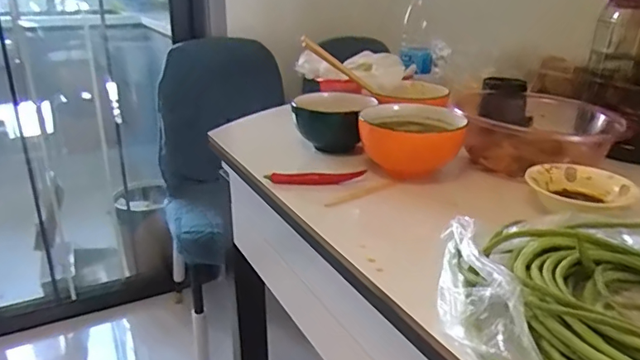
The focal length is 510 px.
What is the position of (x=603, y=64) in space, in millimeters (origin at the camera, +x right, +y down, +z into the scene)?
(389, -158, 700)

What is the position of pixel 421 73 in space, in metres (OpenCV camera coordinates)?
(0.187, -0.197, 0.938)

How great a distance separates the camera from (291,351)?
1.346 metres

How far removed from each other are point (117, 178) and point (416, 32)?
145.6cm

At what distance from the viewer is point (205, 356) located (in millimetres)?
1297

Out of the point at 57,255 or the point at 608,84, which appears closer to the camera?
the point at 608,84

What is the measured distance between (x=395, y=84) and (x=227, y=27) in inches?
28.76

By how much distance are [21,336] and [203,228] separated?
76.8cm

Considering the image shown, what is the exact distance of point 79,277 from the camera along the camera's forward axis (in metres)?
1.737

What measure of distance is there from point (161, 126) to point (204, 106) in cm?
13.2

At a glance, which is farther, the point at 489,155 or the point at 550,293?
the point at 489,155

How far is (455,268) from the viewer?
39.9 cm

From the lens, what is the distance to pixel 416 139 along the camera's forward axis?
0.594 m

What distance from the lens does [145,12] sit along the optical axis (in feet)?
7.793

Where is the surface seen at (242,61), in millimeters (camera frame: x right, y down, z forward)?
(-219, -333, 1426)

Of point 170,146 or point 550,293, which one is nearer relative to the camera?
point 550,293

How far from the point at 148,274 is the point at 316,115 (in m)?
1.133

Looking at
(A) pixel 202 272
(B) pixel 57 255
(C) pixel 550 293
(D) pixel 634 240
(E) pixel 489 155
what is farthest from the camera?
(B) pixel 57 255

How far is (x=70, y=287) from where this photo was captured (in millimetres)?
1572

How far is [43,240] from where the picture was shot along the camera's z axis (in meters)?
1.512

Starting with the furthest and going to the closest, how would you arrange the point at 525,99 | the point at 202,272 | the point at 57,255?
the point at 57,255 → the point at 202,272 → the point at 525,99

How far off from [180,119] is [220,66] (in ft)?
0.608

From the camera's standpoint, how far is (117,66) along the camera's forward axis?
2.051 metres
